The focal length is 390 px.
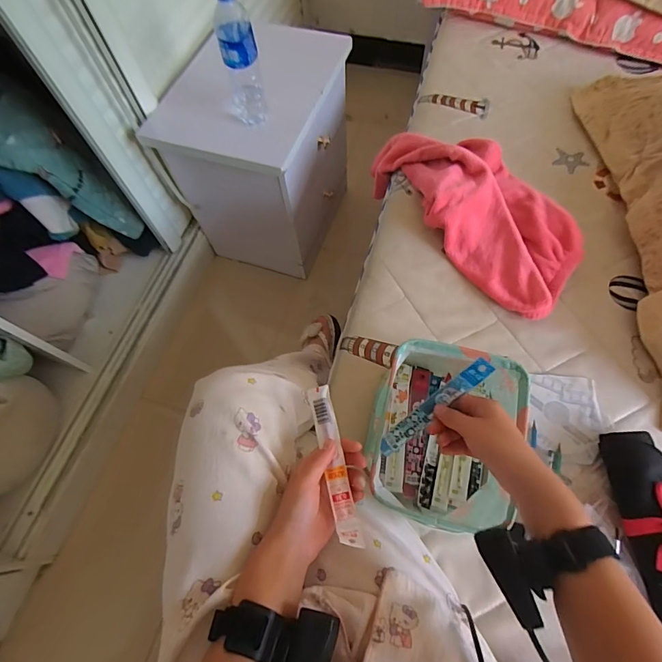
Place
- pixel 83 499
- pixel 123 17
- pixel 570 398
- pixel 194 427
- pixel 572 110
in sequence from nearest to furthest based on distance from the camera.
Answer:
pixel 194 427
pixel 570 398
pixel 123 17
pixel 572 110
pixel 83 499

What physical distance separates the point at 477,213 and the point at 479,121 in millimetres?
285

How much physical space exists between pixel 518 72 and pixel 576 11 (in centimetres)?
17.1

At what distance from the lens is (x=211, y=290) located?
1203mm

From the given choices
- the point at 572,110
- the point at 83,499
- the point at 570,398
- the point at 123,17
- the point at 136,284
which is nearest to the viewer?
the point at 570,398

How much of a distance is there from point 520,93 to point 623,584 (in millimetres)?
928

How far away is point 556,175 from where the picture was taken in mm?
766

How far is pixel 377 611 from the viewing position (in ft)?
1.194

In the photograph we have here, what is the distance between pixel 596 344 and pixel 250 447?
0.543 meters

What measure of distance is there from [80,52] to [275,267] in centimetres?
60.7

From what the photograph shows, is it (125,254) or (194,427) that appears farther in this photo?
(125,254)

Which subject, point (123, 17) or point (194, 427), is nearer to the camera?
point (194, 427)

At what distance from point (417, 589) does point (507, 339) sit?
0.388 metres

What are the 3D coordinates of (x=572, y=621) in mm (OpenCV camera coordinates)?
(181, 217, 293)

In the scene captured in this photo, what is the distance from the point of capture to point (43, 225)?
3.007ft

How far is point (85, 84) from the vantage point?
0.731m

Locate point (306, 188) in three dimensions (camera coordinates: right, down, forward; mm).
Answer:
(-61, -349, 955)

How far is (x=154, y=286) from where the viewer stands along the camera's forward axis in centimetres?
106.5

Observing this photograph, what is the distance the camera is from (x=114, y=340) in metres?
1.014

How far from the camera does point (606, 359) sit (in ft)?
1.959

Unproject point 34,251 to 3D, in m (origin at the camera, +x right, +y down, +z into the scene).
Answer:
(-0.703, -0.188, 0.927)

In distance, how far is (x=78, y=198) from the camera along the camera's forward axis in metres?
0.911
